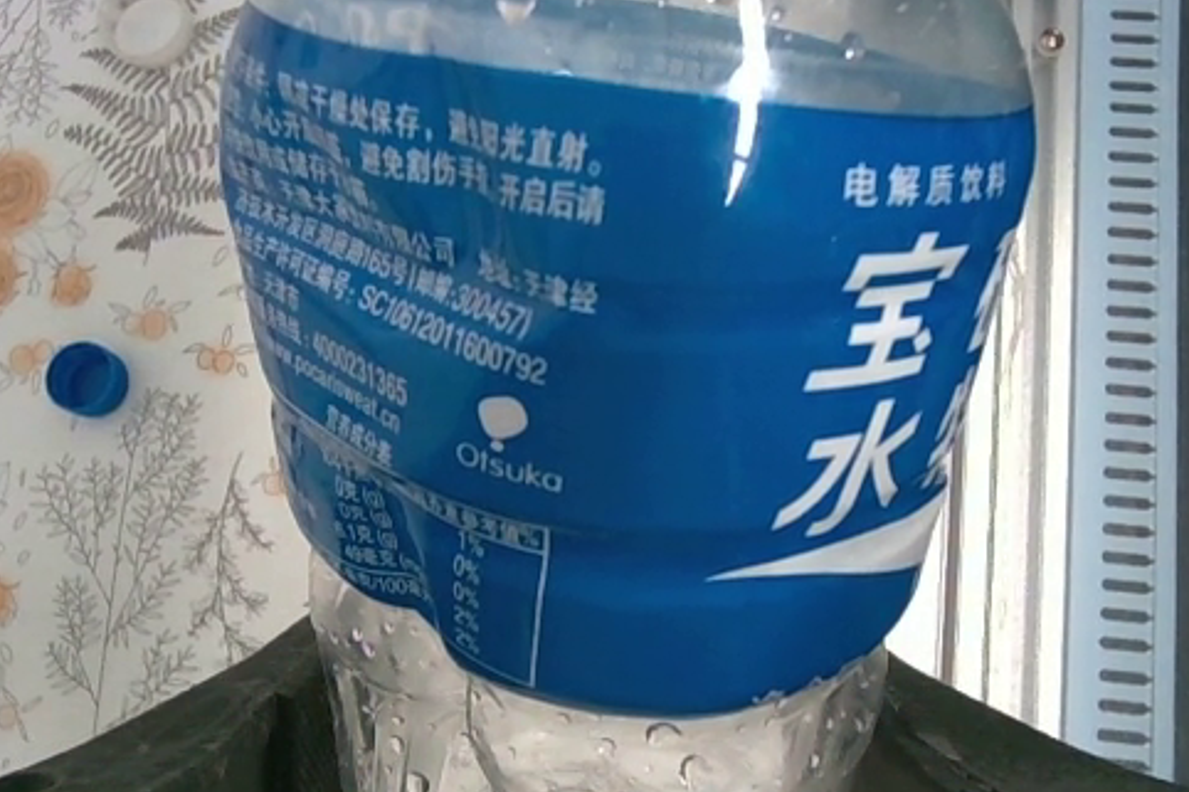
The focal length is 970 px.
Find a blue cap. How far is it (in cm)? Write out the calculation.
Location: (87, 378)
Edges: (50, 361), (123, 398)
Size in pixels = sqrt((123 - 50)^2 + (398 - 361)^2) = 82 px
True size: about 3.4 cm
Distance from the camera = focal length * true size / size in pixels = 970 * 3.4 / 82 = 40.2 cm
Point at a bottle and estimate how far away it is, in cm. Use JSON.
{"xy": [625, 188], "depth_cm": 5.7}
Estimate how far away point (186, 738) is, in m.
0.09
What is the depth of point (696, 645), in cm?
7.6
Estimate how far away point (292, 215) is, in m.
0.07
